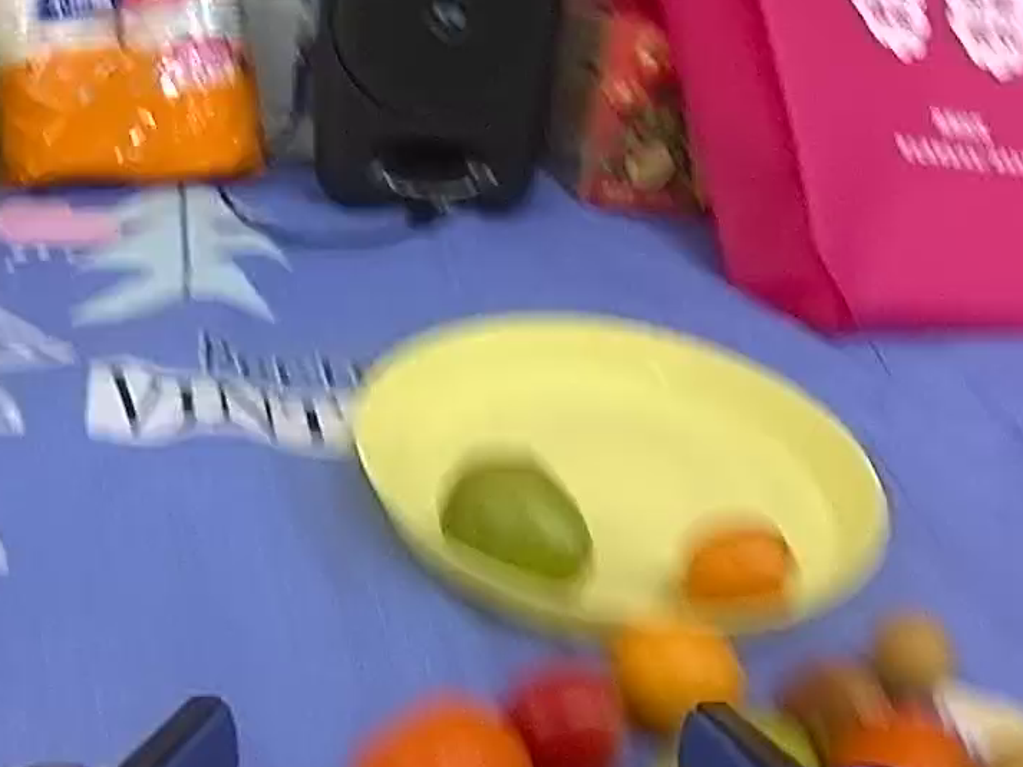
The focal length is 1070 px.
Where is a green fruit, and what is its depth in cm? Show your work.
Location: (512, 519)
Edges: (451, 485), (592, 543)
Apparent span = √((592 - 451)² + (543 - 485)²) = 152 px
Physical span ≈ 4.4 cm
Depth = focal length · physical span / apparent span = 1070 · 4.4 / 152 = 31.0 cm
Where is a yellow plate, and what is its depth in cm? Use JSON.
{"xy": [703, 406], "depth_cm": 42.9}
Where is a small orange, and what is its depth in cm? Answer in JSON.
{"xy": [733, 561], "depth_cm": 30.9}
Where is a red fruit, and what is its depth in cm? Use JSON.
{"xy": [563, 717], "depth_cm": 24.3}
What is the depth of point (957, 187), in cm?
53.9
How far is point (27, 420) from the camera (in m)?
0.349
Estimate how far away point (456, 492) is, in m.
0.310
